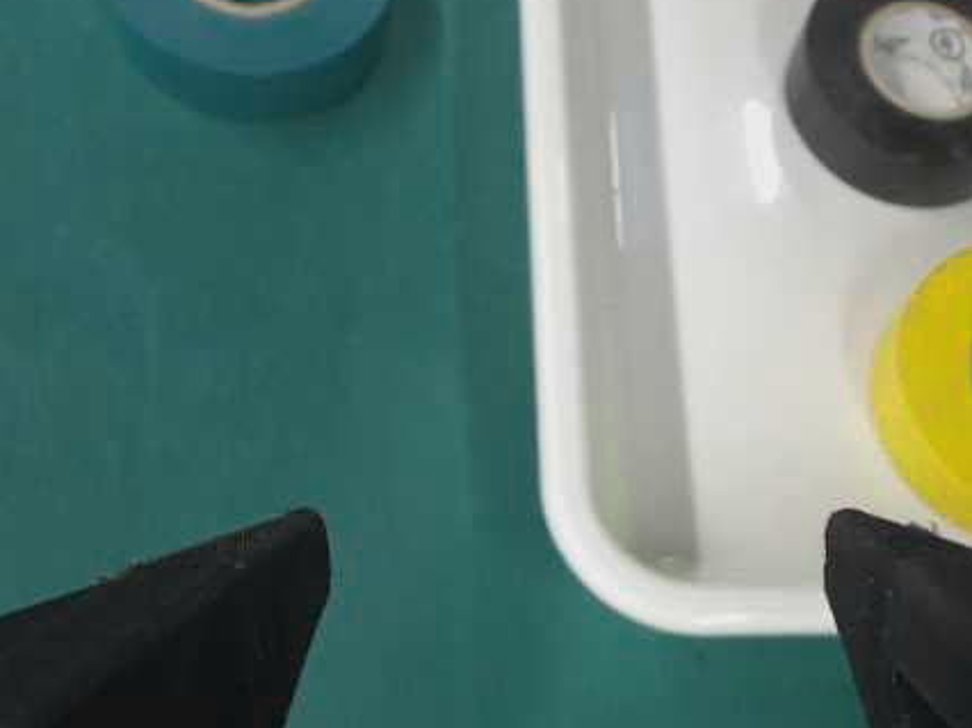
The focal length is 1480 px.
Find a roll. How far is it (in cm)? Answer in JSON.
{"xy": [916, 76], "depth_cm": 39.1}
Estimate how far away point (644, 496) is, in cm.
34.0
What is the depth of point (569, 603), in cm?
32.8
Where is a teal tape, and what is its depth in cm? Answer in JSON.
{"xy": [290, 55], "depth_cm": 34.7}
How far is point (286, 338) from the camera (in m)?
0.339
